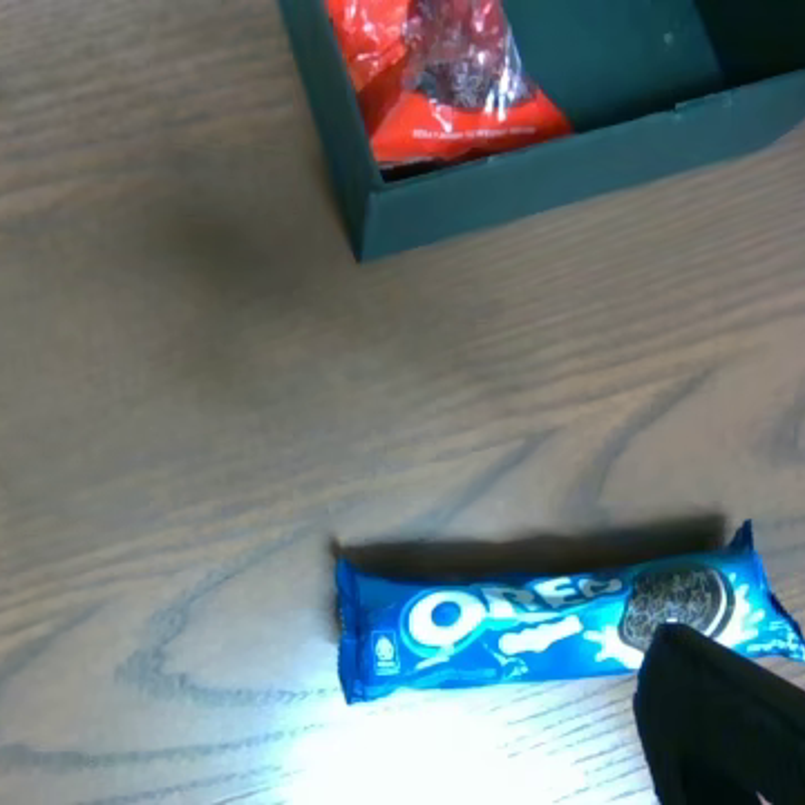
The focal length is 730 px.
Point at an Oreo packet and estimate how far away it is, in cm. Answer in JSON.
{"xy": [499, 629], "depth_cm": 27.9}
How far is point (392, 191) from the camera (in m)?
0.264
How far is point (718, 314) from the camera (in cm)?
33.4
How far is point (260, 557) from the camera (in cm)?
32.5
